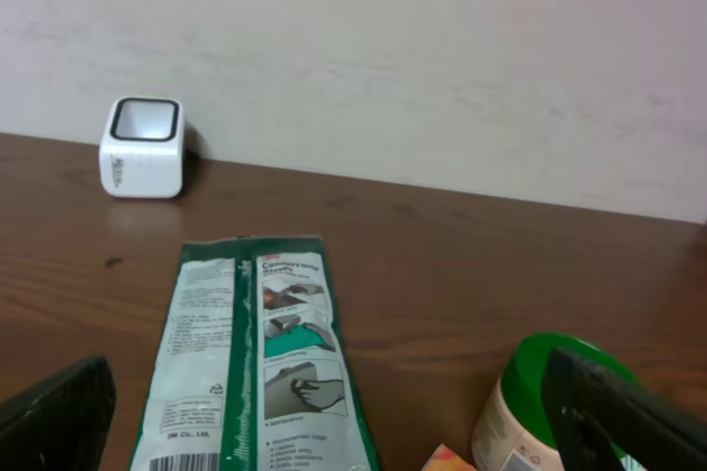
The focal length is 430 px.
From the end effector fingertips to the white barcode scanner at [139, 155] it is 44.6 cm.
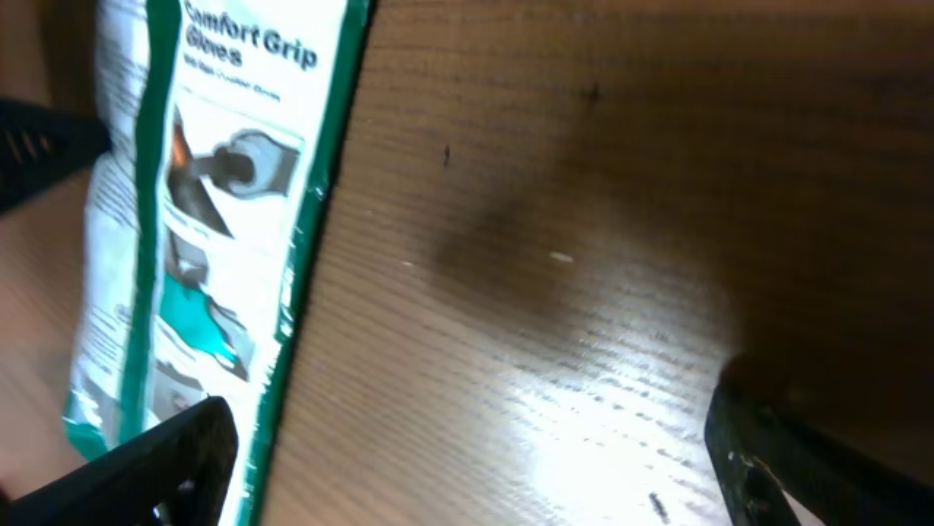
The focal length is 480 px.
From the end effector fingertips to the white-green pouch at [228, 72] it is 13.9 cm.
